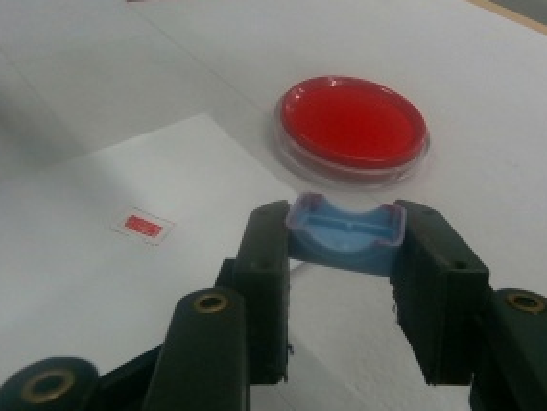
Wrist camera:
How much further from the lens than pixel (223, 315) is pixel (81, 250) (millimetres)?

Taking pixel (223, 315) as the reference, pixel (81, 250) is farther away by 100 millimeters.

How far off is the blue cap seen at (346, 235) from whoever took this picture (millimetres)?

The blue cap seen at (346, 235) appears at a camera distance of 82 millimeters.

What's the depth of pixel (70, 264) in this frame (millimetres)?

Seen from the camera, pixel (70, 264) lies at a depth of 154 millimeters.

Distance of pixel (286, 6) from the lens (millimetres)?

Pixel (286, 6) lies at roughly 340 millimeters from the camera.

